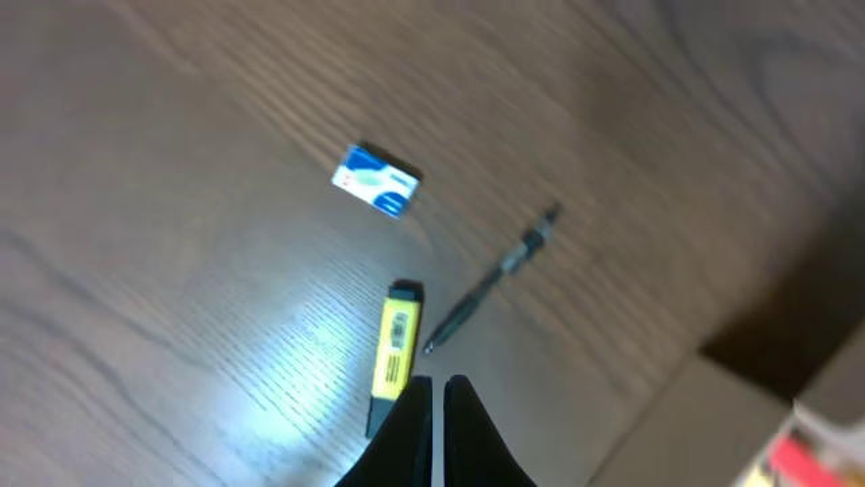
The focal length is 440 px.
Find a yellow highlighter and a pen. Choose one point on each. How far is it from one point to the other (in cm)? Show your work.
Yellow highlighter: at (403, 303), depth ≈ 31.7 cm
Pen: at (533, 241), depth ≈ 32.1 cm
Gap across the image ≈ 10.4 cm
Depth gap = 32.1 - 31.7 = 0.4 cm
Distance = √(gap across the image² + depth gap²) = √(10.4² + 0.4²) = 10.4 cm
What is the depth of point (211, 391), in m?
0.35
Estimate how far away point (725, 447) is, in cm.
25.0
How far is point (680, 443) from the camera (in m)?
0.28
